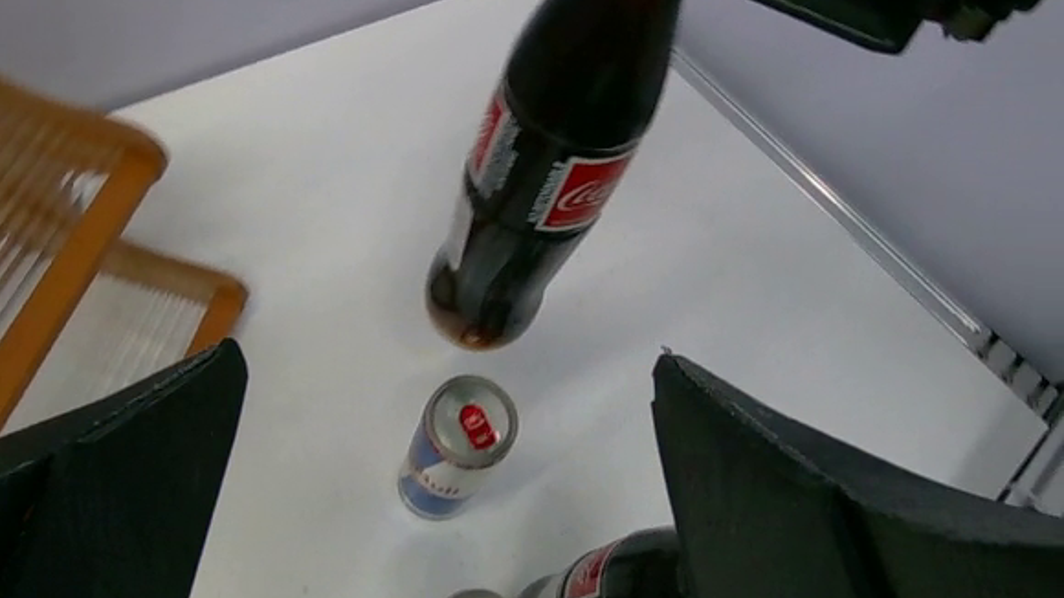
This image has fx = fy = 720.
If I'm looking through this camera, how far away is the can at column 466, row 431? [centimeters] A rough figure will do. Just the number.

39

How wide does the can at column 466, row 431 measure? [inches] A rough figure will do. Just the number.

2

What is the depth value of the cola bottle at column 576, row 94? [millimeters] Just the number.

252

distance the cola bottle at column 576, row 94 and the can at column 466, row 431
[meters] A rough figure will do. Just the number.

0.20

